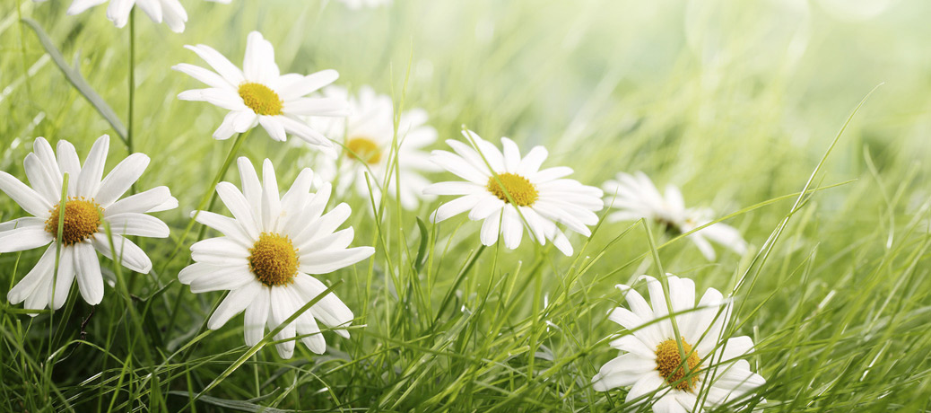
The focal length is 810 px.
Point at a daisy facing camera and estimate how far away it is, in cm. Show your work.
Pixel: (274, 259)
Edge pixels: (243, 158), (310, 349)
Size in pixels = sqrt((310 - 243)^2 + (349 - 158)^2) = 202 px
True size: about 5.7 cm
Depth = focal length * true size / size in pixels = 810 * 5.7 / 202 = 22.9 cm
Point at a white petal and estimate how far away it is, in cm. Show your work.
Pixel: (89, 273)
Edge pixels: (82, 242), (95, 305)
Size in pixels = sqrt((95 - 82)^2 + (305 - 242)^2) = 64 px
True size: about 1.7 cm
Depth = focal length * true size / size in pixels = 810 * 1.7 / 64 = 21.5 cm
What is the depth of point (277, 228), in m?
0.233
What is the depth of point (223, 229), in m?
0.223
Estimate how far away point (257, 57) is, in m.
0.264
